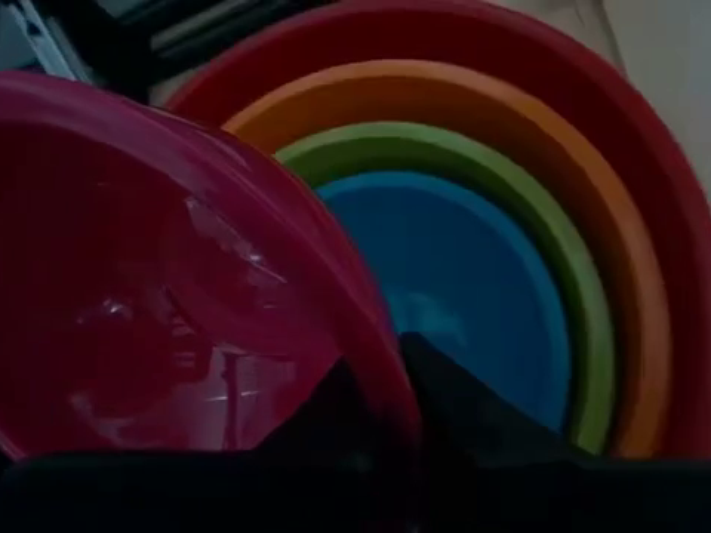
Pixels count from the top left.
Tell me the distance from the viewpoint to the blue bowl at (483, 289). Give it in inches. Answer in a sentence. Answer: In camera coordinates, the blue bowl at (483, 289) has a depth of 7.5 inches.
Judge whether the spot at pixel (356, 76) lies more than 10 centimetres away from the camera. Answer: yes
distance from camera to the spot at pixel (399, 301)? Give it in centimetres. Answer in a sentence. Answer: The distance from the camera to the spot at pixel (399, 301) is 20.5 centimetres.
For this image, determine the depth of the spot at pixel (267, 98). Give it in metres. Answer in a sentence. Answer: The distance from the camera to the spot at pixel (267, 98) is 0.218 metres.
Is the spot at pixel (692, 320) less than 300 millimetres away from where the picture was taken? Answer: yes
